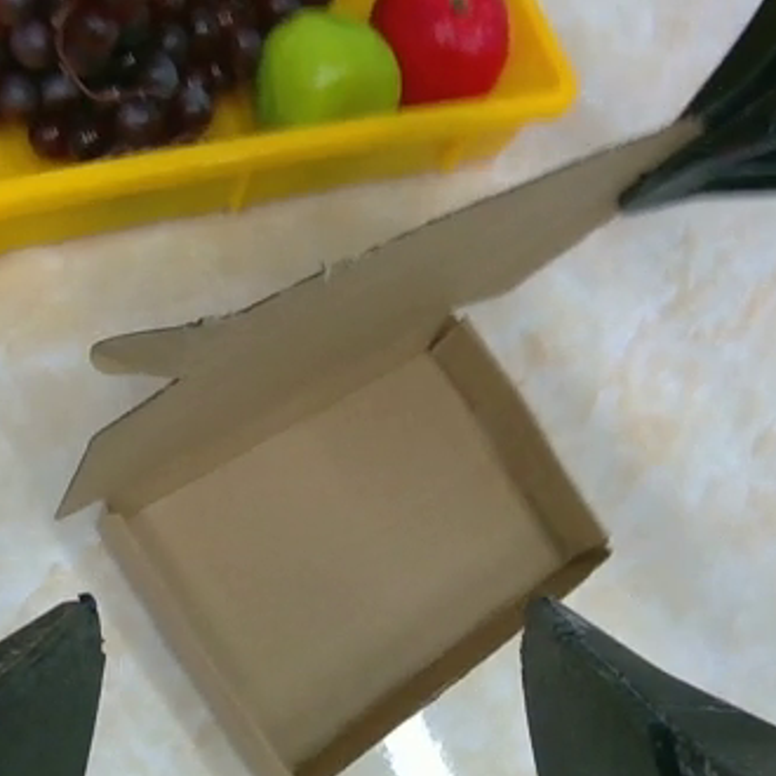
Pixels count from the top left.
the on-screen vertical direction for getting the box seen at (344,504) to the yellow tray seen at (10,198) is up
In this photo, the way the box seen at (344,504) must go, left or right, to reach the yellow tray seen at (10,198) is left.
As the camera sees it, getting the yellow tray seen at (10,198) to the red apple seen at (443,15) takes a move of 7.3 inches right, 4.7 inches up and 3.3 inches forward.
